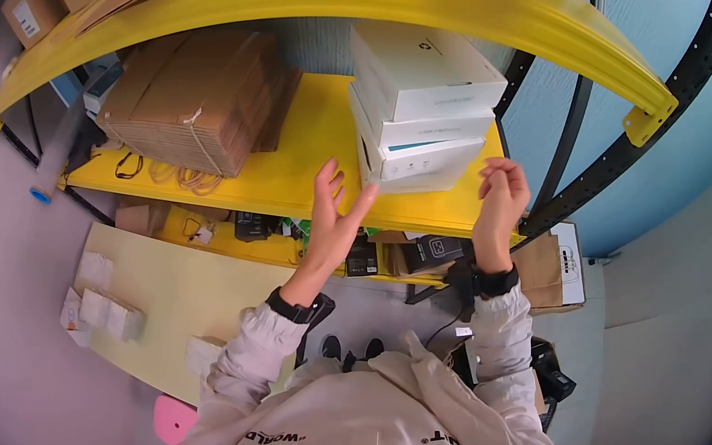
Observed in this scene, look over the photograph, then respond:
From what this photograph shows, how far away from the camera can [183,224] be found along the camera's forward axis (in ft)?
3.210

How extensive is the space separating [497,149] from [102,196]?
1.383 metres

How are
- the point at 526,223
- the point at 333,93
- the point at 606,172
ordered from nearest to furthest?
the point at 606,172 < the point at 526,223 < the point at 333,93

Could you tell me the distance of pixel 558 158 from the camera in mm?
408

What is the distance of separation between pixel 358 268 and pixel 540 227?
571 millimetres

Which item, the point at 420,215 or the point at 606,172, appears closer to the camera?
the point at 606,172

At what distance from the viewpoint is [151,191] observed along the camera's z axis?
0.526m

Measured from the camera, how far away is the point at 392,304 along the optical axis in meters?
1.532

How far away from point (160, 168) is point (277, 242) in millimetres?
532

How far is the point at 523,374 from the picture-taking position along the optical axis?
32.3 cm

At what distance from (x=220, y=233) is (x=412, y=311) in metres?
1.082

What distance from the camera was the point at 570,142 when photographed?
1.267 ft

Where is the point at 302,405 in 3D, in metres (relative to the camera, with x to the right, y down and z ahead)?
(-0.067, 0.242, 0.309)

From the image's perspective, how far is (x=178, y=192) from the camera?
1.689 ft

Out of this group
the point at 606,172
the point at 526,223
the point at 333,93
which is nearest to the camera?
the point at 606,172

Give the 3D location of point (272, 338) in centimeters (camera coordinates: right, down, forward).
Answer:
(-11.3, 16.1, 35.5)

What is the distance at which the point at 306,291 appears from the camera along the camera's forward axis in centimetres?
37.3

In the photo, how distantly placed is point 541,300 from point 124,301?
1679 mm

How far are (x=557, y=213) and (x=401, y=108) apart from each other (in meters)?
0.348

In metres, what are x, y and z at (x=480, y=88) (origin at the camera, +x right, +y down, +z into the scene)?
(0.164, -0.173, 0.313)

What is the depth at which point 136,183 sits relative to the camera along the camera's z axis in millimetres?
524
